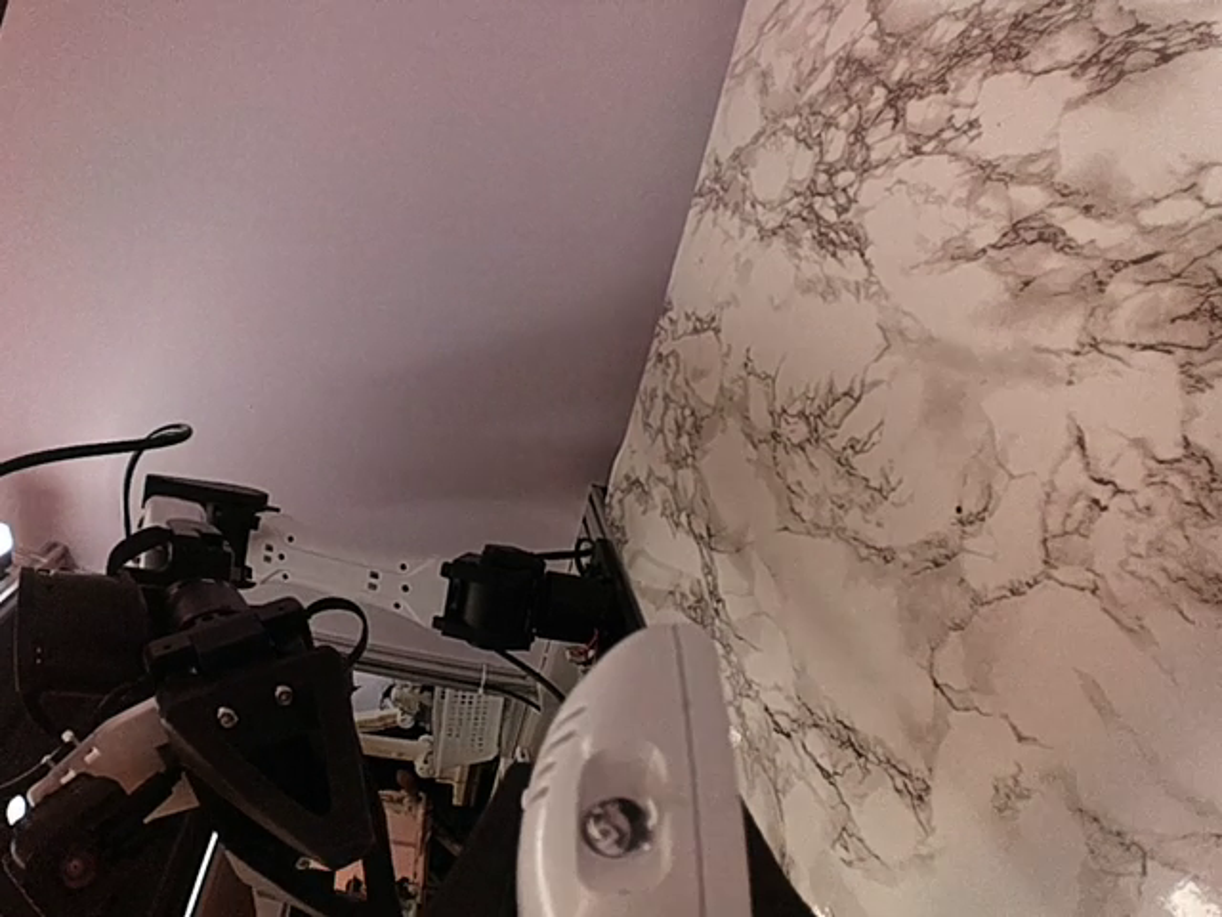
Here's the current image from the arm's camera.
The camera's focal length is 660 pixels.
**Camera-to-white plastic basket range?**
1109 mm

